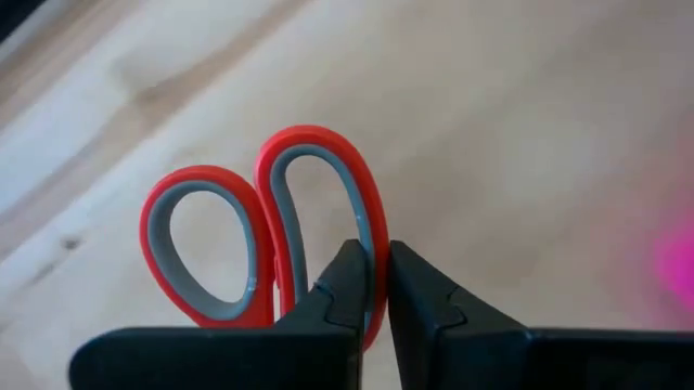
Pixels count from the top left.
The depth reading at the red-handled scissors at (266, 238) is 11.4 cm.
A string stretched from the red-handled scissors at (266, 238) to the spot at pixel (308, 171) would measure 5.9 cm.
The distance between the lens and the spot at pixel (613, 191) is 14.9 cm.
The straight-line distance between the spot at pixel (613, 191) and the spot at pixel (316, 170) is 13.0 cm.
